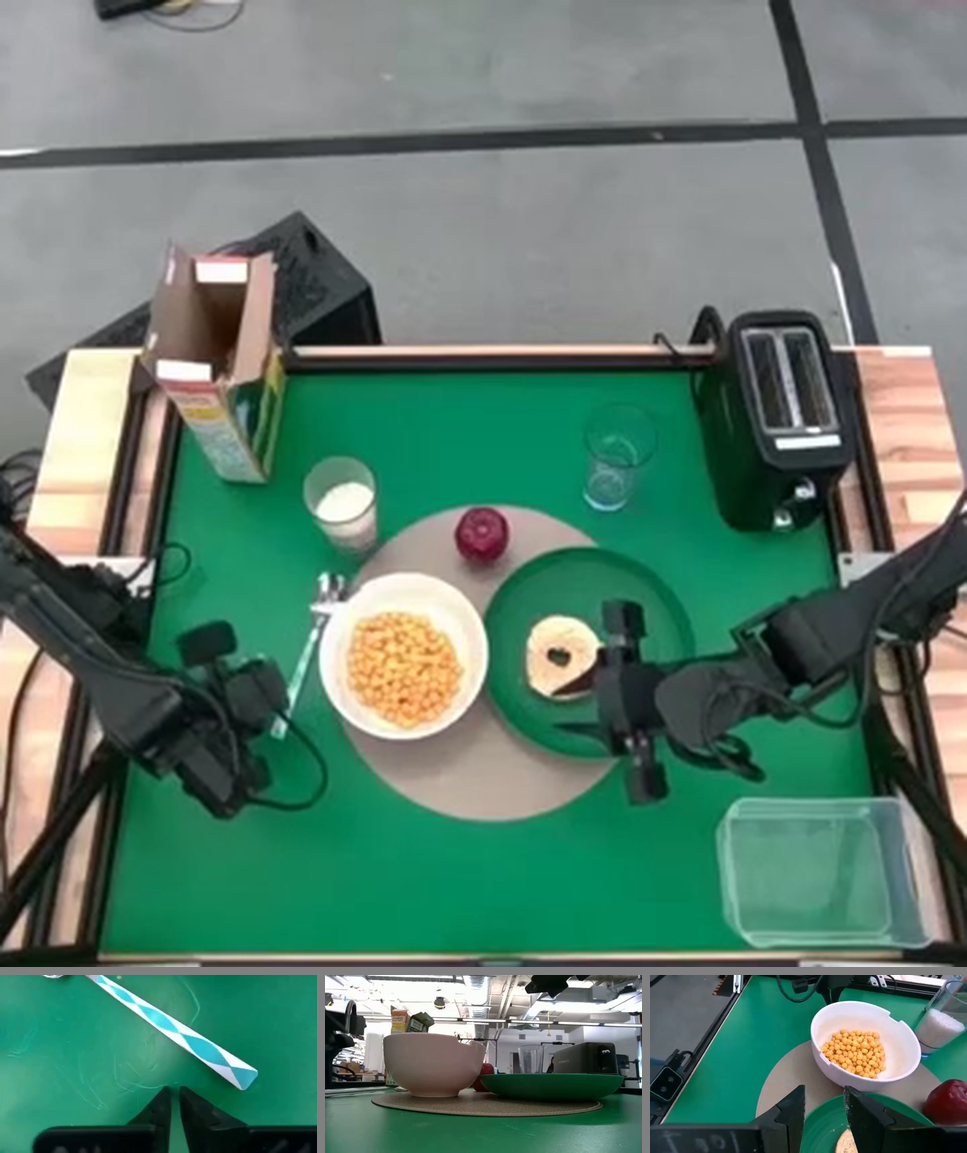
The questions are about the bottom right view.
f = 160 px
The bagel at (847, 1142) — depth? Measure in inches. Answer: 9.0in.
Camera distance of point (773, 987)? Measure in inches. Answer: 19.7in.
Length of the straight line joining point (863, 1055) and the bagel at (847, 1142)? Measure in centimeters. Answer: 16.1cm.
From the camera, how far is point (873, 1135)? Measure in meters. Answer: 0.067m.
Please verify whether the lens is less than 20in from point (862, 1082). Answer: Yes.
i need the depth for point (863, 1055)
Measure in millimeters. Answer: 308mm.
